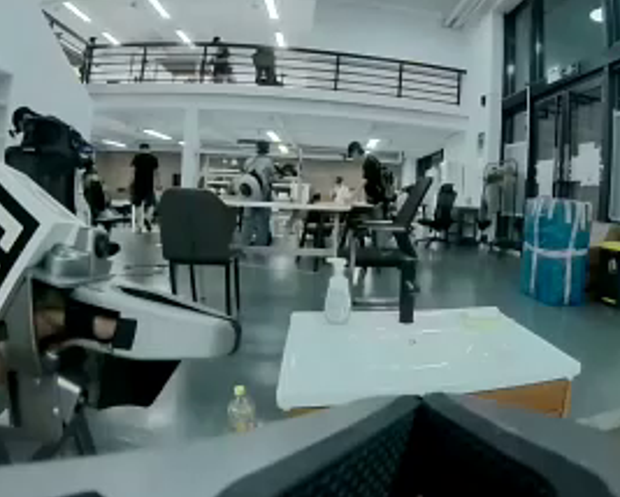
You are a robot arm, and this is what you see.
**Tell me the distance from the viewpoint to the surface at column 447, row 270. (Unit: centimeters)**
403.4 cm

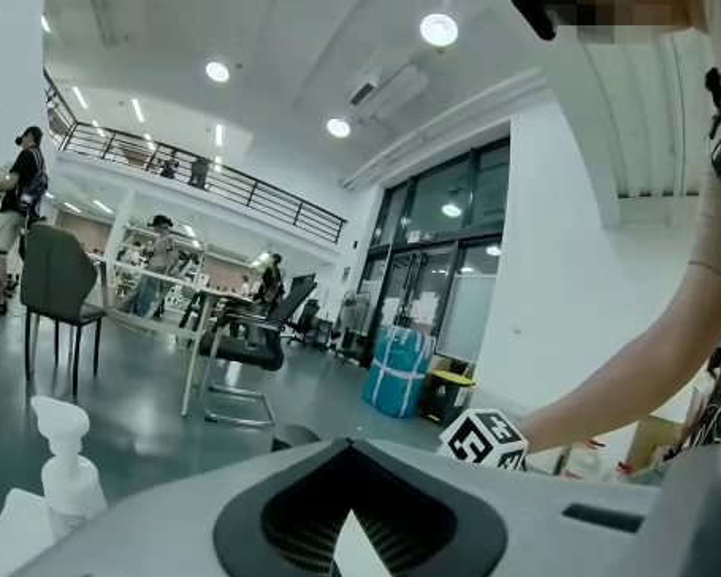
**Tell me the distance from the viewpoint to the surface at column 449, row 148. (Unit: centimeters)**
437.4 cm

